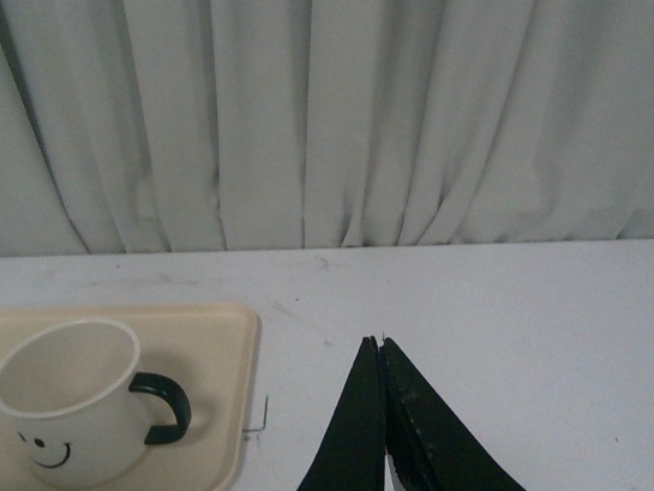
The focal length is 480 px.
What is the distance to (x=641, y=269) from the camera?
58.4 centimetres

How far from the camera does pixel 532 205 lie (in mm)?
586

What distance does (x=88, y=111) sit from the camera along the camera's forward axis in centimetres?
46.5

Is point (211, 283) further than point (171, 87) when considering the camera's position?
Yes

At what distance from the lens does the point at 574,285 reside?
1.833 ft

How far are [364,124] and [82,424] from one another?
362 mm

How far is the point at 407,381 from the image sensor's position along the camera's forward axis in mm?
82

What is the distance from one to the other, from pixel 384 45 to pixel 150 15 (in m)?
0.217

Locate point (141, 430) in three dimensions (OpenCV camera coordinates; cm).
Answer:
(-13.5, 13.4, 34.5)

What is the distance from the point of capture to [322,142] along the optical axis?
0.506 meters

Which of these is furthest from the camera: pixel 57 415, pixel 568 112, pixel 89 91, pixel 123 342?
pixel 568 112

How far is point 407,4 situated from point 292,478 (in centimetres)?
47.4

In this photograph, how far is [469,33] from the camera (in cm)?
44.4

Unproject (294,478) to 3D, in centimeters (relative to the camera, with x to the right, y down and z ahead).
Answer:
(-0.4, 3.2, 6.5)

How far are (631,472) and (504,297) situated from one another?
0.697 ft

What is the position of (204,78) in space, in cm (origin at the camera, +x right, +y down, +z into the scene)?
(-12.1, -16.5, 46.6)

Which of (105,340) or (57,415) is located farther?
(105,340)

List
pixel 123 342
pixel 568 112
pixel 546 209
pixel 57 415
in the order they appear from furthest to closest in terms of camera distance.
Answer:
pixel 546 209
pixel 568 112
pixel 123 342
pixel 57 415

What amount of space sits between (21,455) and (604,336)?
0.533 metres

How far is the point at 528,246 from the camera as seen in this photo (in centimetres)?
62.8

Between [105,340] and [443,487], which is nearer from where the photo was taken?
[443,487]

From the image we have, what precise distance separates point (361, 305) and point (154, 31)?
1.114 ft

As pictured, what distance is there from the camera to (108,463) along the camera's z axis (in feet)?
1.087
